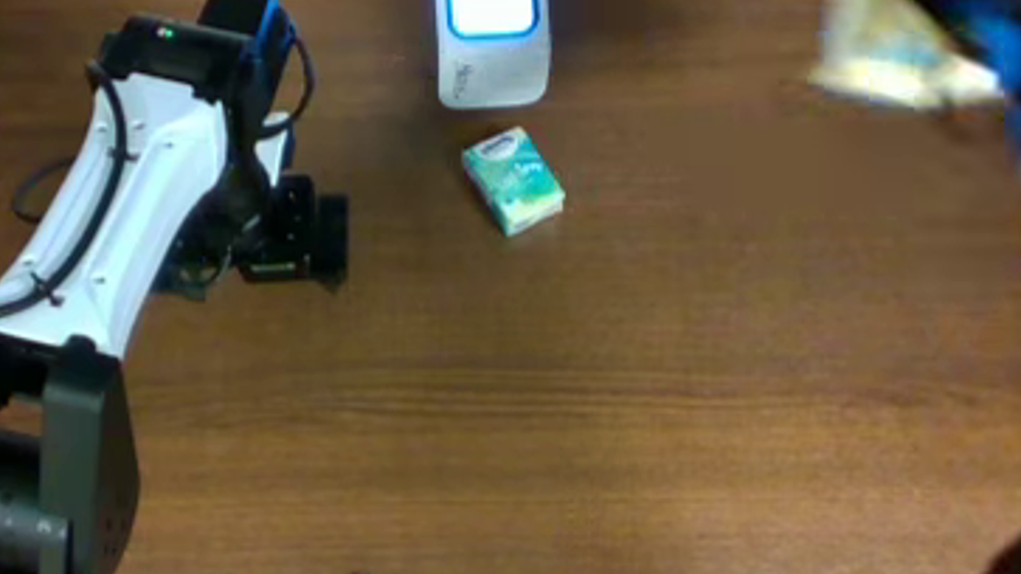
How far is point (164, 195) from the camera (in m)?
0.628
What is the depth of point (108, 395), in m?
0.543
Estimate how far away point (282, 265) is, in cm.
83.4
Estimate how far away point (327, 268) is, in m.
0.845
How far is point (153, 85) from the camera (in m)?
0.658
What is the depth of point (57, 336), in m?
0.555
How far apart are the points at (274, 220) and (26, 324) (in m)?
0.297
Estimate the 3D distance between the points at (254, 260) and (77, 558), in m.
0.306
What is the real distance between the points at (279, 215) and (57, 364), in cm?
32.4
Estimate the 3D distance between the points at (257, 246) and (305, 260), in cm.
3.2
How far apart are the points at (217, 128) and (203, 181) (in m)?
0.029
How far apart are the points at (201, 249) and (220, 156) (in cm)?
16.6
